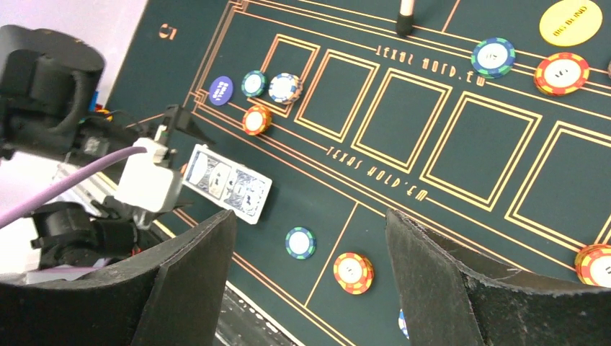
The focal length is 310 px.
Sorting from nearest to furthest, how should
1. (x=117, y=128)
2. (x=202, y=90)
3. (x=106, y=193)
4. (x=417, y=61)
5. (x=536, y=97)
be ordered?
(x=536, y=97)
(x=117, y=128)
(x=417, y=61)
(x=202, y=90)
(x=106, y=193)

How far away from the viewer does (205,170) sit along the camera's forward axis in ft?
1.529

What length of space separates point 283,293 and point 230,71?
0.341 m

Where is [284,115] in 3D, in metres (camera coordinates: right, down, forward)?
(-0.037, -0.086, 0.439)

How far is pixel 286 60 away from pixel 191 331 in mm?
413

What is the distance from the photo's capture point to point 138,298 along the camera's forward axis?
0.067 metres

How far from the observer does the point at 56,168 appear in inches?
26.21

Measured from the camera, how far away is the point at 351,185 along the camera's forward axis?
0.385 m

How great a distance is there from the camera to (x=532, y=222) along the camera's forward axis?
0.301 metres

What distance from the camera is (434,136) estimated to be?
0.350 metres

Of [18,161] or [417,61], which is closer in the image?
[417,61]

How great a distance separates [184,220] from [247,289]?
0.159 metres

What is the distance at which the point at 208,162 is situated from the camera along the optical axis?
0.465 meters

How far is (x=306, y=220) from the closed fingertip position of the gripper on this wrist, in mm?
260

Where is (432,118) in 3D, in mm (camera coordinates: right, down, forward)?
(137, -66, 353)

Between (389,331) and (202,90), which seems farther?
(202,90)

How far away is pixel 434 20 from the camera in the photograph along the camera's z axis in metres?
0.364

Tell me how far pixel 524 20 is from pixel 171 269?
40.3cm

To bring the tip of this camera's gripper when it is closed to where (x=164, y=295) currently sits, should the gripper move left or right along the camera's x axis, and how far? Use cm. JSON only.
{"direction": "left", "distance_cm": 3.5}

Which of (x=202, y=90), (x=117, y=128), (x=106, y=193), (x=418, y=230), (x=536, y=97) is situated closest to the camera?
(x=418, y=230)

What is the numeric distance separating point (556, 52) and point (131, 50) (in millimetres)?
685

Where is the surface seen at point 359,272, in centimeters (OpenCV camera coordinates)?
(5.5, 10.7, 35.2)

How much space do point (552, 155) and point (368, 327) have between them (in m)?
0.263

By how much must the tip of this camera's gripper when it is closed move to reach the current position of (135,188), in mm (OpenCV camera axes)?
(-158, -16, 133)

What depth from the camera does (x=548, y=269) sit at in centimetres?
29.2

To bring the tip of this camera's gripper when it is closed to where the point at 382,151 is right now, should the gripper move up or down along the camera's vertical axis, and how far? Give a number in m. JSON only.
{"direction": "up", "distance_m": 0.057}

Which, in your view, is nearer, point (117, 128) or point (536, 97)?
point (536, 97)
